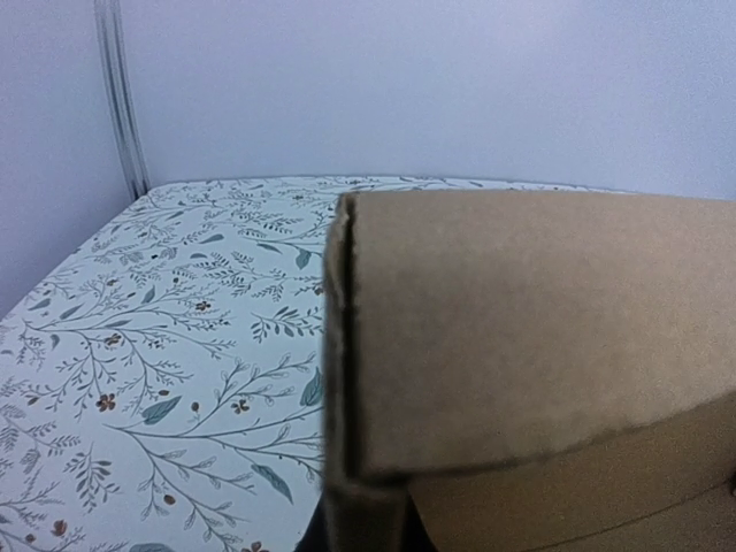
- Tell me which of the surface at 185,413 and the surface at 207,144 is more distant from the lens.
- The surface at 207,144
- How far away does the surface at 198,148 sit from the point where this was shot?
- 60.7cm
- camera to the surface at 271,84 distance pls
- 54.2cm
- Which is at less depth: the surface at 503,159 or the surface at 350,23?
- The surface at 350,23
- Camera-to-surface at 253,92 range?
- 55.0cm
